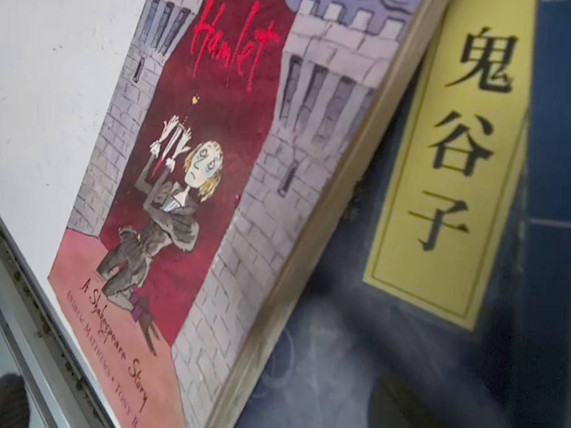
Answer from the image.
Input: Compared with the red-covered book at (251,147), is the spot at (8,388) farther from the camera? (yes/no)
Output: no
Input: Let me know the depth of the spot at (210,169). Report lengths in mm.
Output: Roughly 160mm.
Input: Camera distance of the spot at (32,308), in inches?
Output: 9.7in from the camera.
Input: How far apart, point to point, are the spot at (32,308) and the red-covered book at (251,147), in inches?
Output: It comes to 7.5in.
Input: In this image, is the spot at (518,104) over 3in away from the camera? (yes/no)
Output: yes
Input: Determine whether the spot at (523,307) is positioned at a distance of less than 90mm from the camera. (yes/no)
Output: no
